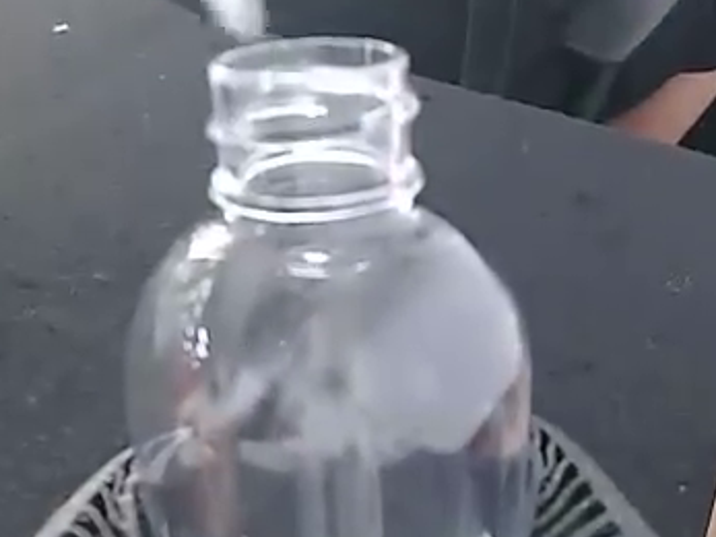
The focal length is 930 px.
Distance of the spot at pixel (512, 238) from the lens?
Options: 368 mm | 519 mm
368 mm
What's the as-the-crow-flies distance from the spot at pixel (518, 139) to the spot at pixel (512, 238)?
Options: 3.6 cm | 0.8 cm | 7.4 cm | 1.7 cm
7.4 cm
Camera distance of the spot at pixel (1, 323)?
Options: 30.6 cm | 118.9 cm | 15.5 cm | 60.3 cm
30.6 cm
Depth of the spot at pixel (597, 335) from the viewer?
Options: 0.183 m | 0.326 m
0.326 m
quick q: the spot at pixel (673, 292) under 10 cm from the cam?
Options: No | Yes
No
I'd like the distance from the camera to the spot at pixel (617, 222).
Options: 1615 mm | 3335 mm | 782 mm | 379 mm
379 mm
